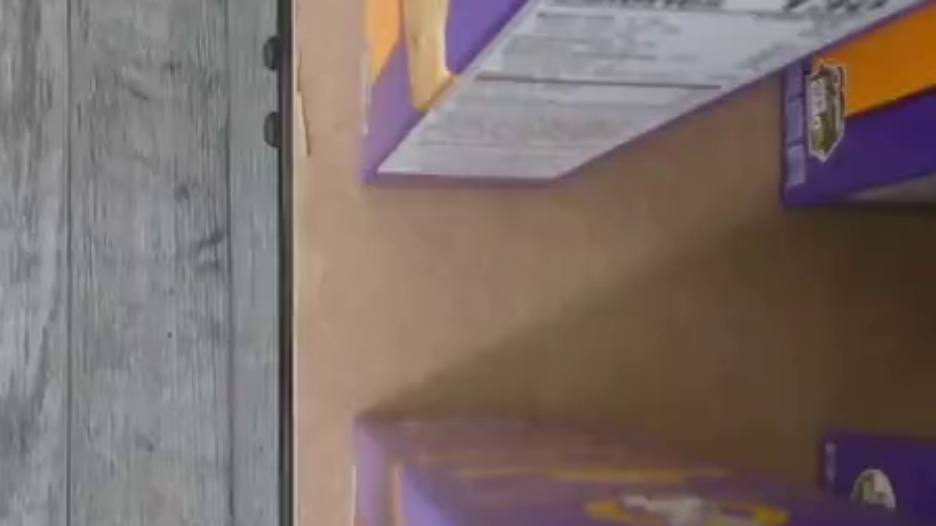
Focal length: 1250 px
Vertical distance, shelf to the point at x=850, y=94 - 4 cm.
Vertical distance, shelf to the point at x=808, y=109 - 2 cm.
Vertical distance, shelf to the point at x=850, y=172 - 4 cm.
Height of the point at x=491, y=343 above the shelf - 0 cm.
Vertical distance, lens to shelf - 31 cm.
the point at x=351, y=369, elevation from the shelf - 0 cm.
